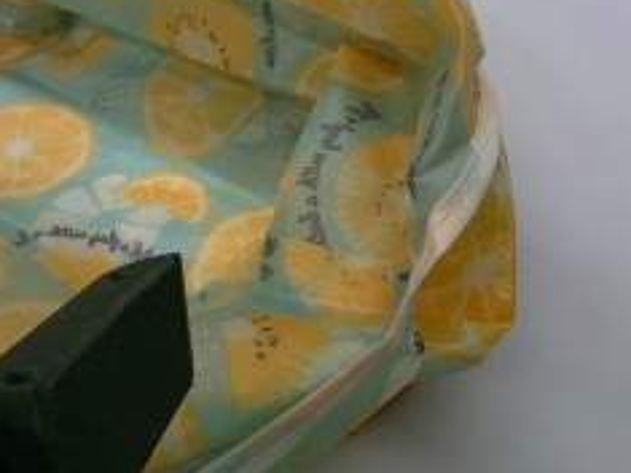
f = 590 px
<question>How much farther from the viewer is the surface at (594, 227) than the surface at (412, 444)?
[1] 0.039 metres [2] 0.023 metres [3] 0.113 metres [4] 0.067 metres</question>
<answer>[1]</answer>
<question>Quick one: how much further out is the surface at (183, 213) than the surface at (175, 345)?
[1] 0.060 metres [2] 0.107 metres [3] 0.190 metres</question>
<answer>[2]</answer>
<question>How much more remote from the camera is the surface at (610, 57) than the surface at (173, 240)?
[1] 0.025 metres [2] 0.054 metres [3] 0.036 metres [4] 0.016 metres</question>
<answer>[2]</answer>
